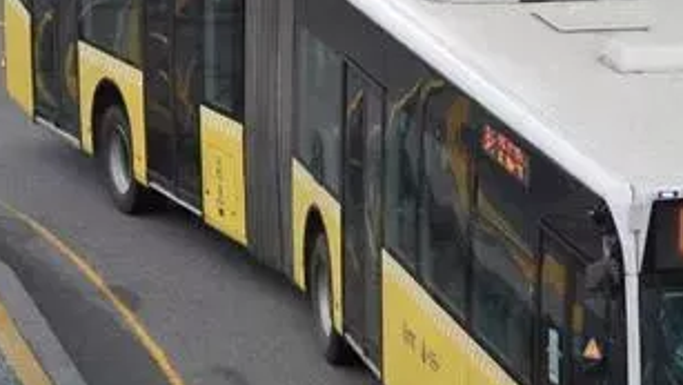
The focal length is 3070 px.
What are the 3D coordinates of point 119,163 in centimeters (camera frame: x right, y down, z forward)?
(-167, -22, 2314)

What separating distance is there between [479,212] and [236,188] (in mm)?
5912

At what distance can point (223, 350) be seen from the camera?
19167mm

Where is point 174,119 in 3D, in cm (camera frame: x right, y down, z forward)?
(-119, -52, 2195)

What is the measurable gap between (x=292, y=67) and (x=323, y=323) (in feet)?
5.69

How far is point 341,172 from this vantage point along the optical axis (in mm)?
18259

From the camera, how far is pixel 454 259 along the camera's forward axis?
51.1 feet

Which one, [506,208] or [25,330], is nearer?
[506,208]

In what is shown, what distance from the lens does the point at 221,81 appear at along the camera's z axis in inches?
825

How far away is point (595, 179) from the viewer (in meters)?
13.0

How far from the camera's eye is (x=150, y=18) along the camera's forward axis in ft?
72.7

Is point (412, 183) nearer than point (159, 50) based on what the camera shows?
Yes

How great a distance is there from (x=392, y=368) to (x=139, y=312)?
3.43 metres

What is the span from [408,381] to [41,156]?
902cm

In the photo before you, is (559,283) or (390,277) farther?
(390,277)

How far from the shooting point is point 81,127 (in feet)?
78.7

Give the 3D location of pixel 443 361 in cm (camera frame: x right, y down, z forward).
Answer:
(53, 87, 1586)

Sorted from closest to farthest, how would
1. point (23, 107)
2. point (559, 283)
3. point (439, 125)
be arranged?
point (559, 283) → point (439, 125) → point (23, 107)

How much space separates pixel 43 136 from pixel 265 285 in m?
5.63

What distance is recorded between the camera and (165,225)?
2275 centimetres

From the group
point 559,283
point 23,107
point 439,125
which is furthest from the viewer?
point 23,107

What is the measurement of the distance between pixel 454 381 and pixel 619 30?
2044 millimetres

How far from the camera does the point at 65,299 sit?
67.3ft
